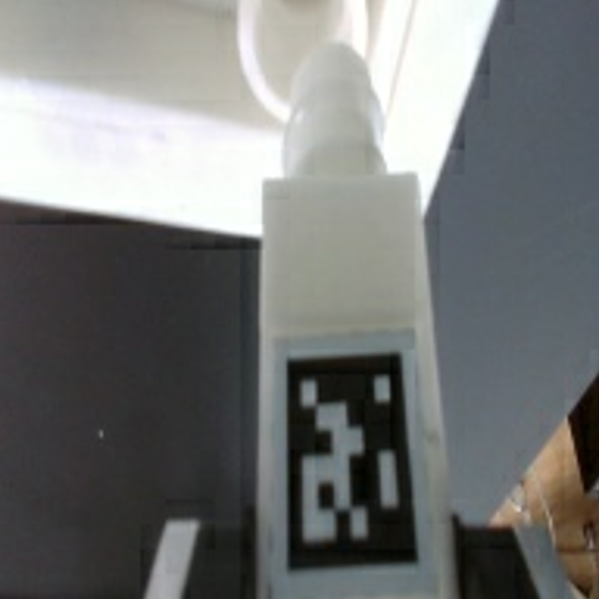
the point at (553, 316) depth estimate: 242 millimeters.
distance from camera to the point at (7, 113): 133 millimeters.
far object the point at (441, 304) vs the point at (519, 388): The point at (519, 388).
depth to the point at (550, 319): 243 millimeters.
